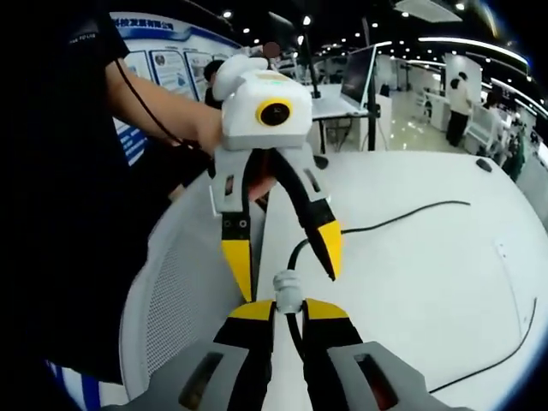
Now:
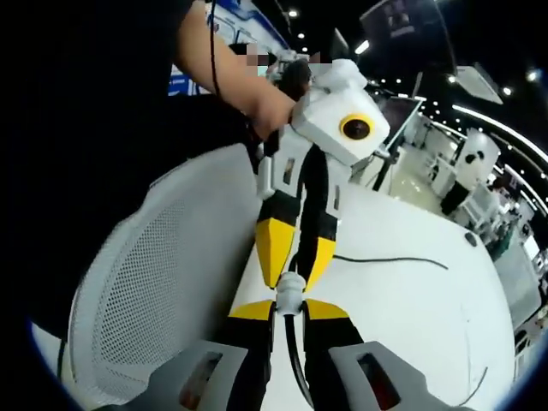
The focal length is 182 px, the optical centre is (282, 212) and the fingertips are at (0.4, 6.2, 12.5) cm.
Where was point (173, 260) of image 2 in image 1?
[193, 287]
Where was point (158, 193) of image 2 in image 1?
[158, 240]
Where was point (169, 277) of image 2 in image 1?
[193, 303]
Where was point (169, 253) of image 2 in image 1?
[186, 283]
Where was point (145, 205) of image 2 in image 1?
[150, 256]
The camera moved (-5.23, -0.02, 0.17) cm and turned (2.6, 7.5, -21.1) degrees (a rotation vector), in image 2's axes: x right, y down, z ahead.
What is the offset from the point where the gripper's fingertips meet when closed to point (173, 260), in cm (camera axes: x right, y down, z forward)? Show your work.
Same point in image 1: (193, 287)
Lens distortion: too large to triangulate
Depth: about 20.0 cm
Right of the camera: about -14.2 cm
Down from the camera: about 6.3 cm
Offset = (right, down, depth) - fingertips = (-14.2, 6.3, 20.0) - (0.4, 6.2, 12.5) = (-14.6, 0.1, 7.5) cm
Would closing now pinch that exact spot? no
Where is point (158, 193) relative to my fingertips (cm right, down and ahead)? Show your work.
Same point in image 1: (158, 240)
Lens distortion: too large to triangulate
Depth: about 19.2 cm
Right of the camera: about -15.7 cm
Down from the camera: about -2.5 cm
Offset = (right, down, depth) - fingertips = (-15.7, -2.5, 19.2) - (0.4, 6.2, 12.5) = (-16.1, -8.7, 6.7) cm
Would closing now pinch that exact spot? no
